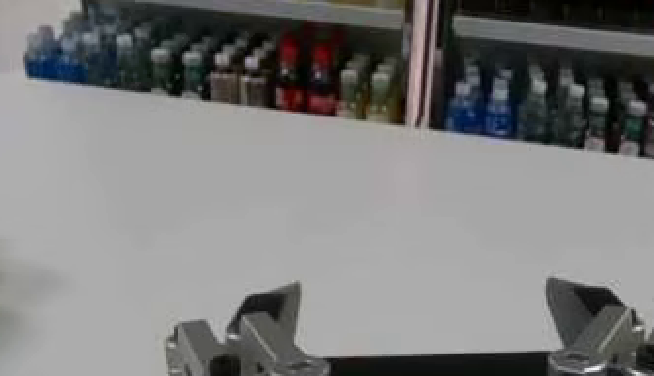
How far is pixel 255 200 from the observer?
48.3 centimetres

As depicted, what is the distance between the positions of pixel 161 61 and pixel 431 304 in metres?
1.30

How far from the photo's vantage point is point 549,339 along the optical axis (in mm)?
350

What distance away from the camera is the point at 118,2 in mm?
1788

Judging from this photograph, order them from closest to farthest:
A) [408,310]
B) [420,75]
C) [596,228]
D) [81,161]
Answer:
[408,310], [596,228], [81,161], [420,75]

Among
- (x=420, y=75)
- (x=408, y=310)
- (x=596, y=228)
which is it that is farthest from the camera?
(x=420, y=75)

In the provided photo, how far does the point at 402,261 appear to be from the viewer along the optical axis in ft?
1.36

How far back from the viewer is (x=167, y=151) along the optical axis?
21.77 inches

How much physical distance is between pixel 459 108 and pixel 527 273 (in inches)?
40.86

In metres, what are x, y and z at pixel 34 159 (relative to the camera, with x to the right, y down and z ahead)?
(-0.217, -0.021, 0.536)

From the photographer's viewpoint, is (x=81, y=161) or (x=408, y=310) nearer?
(x=408, y=310)

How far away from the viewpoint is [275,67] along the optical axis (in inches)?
60.37

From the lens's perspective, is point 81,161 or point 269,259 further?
point 81,161

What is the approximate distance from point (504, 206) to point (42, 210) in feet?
1.05

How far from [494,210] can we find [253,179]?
185 mm

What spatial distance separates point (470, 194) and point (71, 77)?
1333mm

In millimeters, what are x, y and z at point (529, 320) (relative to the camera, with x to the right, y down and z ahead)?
(118, 77, 364)

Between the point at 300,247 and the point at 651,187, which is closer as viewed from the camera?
the point at 300,247

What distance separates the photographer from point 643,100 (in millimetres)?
1370

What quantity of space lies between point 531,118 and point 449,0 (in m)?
0.32

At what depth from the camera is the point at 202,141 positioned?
0.57 metres

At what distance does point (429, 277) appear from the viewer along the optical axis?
15.80 inches

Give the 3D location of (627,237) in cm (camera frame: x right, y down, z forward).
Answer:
(21.7, 3.6, 44.1)
